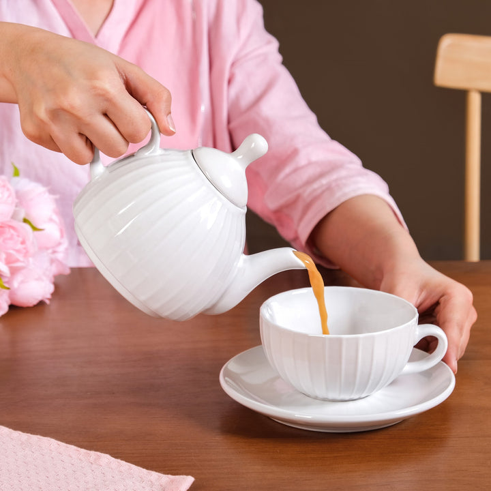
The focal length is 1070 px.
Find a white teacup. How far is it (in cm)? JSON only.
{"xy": [348, 342], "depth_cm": 67.0}
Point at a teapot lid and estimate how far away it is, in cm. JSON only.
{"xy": [230, 167], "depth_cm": 69.3}
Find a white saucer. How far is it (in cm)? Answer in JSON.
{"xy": [332, 415], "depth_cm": 66.8}
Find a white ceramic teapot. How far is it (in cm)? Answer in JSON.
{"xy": [176, 228], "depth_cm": 67.4}
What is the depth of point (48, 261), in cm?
96.7
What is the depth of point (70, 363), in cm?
79.6
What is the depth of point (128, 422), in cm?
69.4
